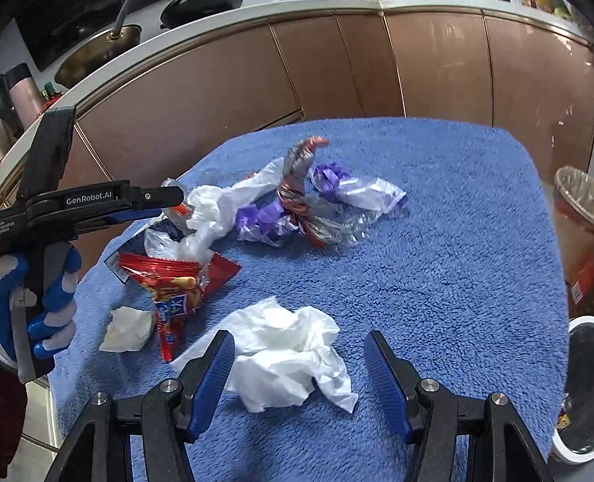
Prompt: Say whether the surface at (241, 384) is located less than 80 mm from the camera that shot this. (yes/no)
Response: No

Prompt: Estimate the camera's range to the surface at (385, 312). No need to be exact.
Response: 147 mm

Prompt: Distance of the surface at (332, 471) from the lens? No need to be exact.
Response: 87 mm

